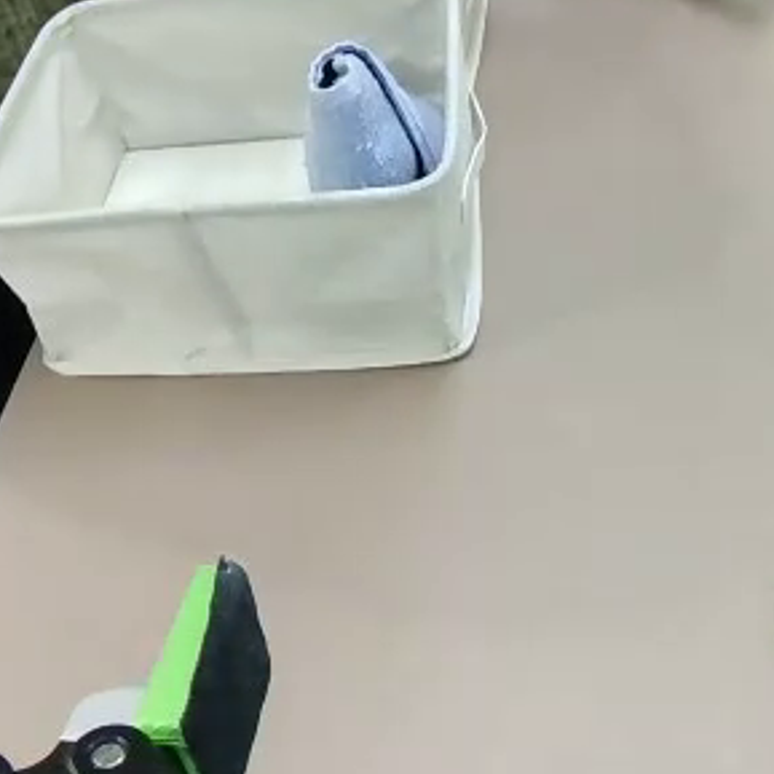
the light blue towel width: 7 cm
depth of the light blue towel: 49 cm
